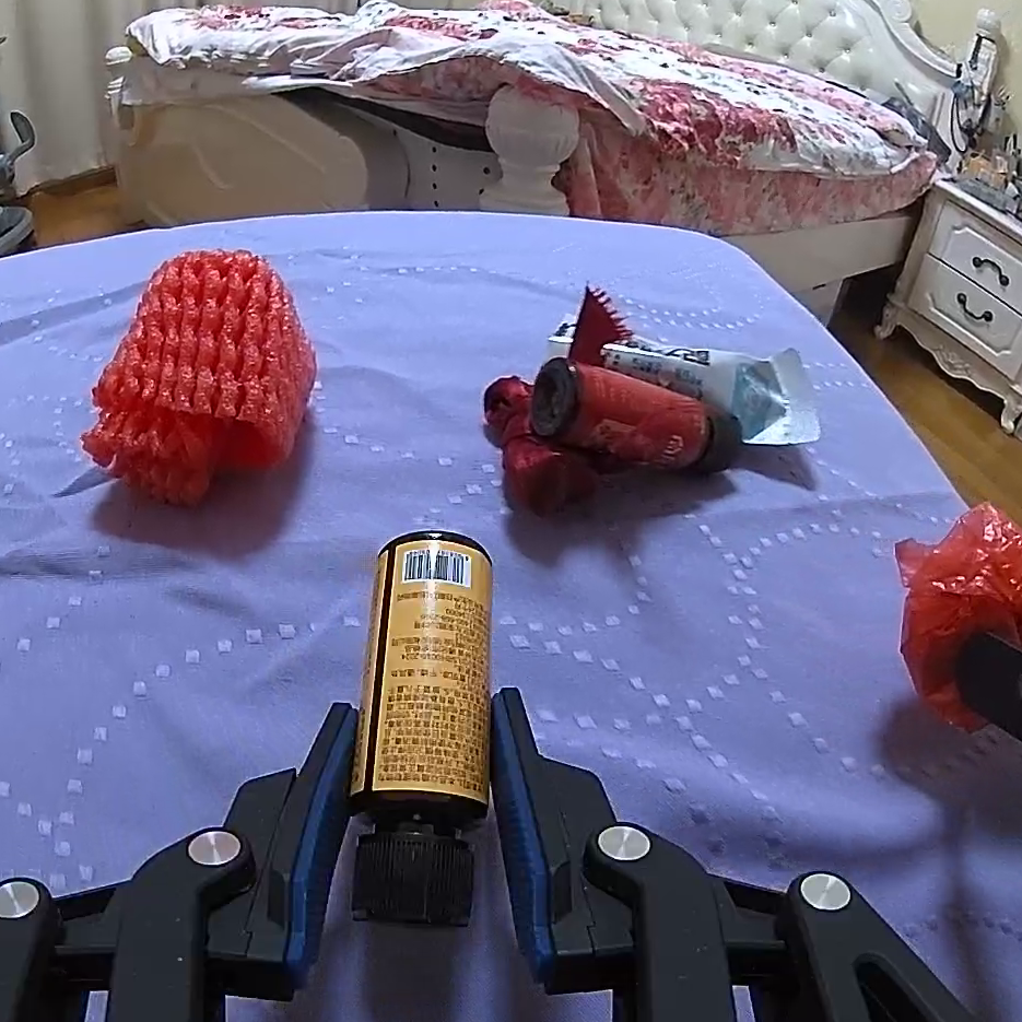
Prompt: Guess how far the yellow bottle is from the lens. I need it in mm. Answer in a sentence.
Response: It's 110 millimeters away.

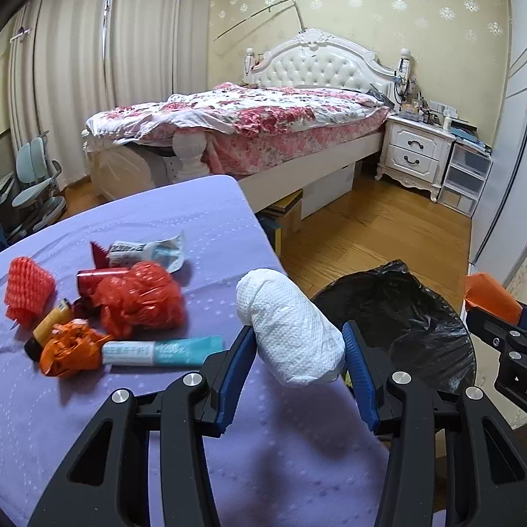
Prompt: Guess how far the tube is from the lens. I need it in mm. Answer in a sentence.
Response: It's 146 millimeters away.

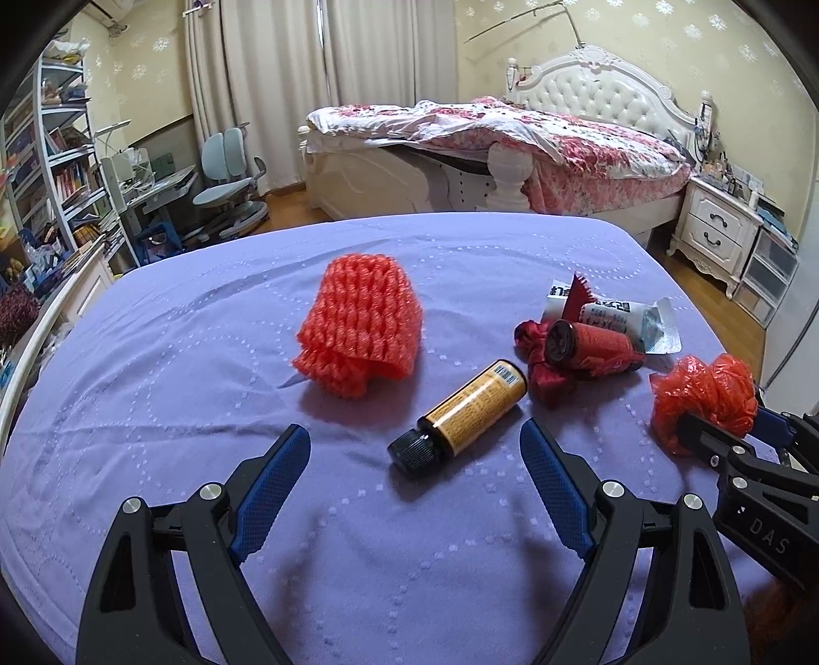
Prompt: Guess how far the red can is from the lens. I need it in mm. Answer in a sentence.
Response: It's 131 millimeters away.

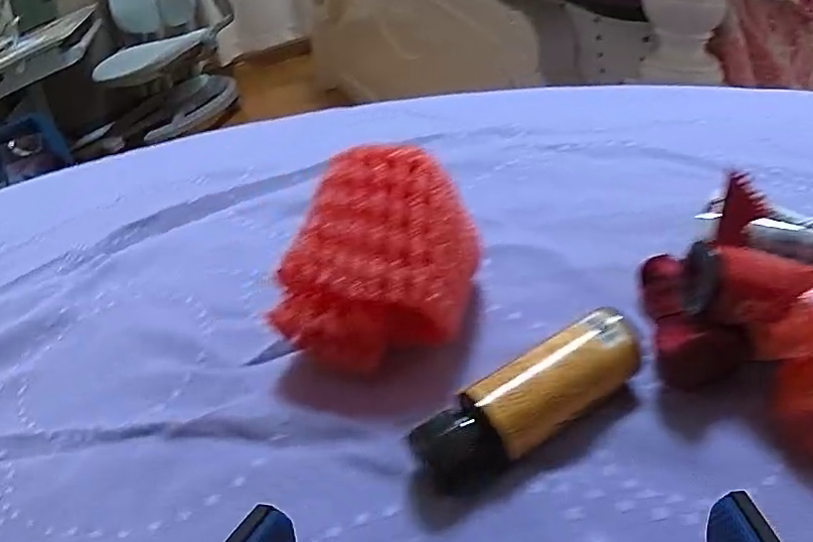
Prompt: Guess how far the amber bottle is from the lens. I need it in mm. Answer in a sentence.
Response: It's 160 millimeters away.

